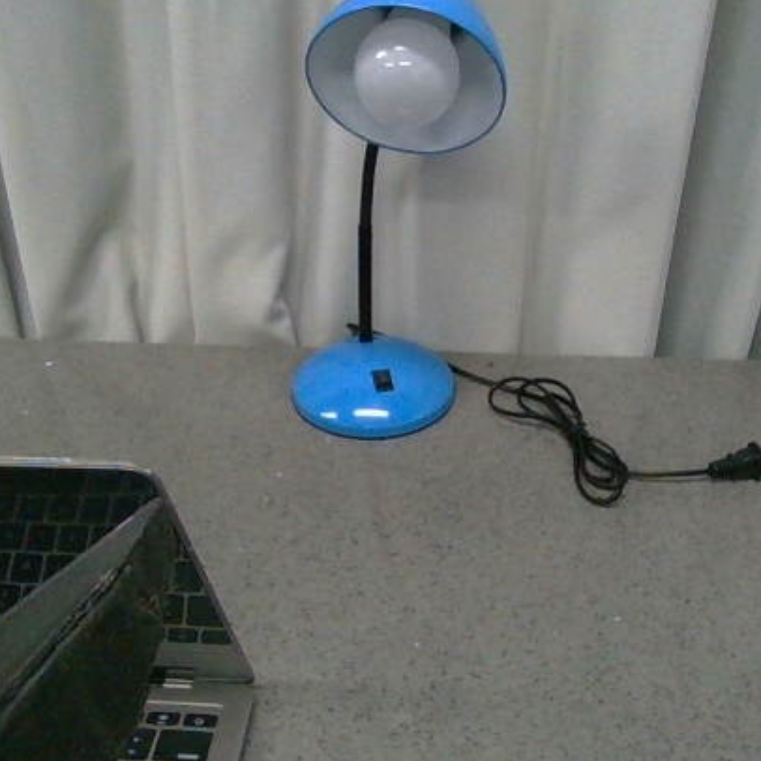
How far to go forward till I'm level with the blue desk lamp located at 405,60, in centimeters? 36.1
